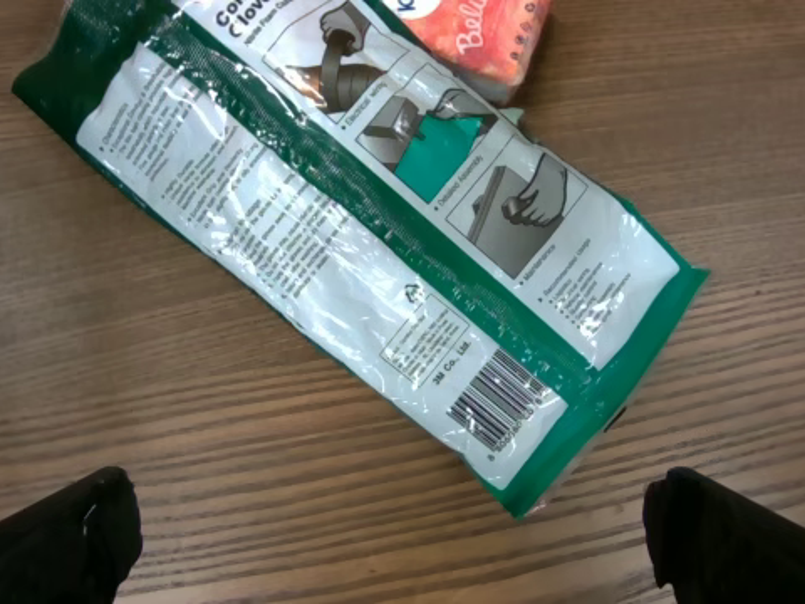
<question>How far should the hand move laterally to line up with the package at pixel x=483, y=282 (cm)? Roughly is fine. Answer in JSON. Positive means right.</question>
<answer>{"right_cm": 3}</answer>
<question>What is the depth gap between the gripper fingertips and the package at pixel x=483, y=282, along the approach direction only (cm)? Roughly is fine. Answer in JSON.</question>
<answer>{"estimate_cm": 13}</answer>
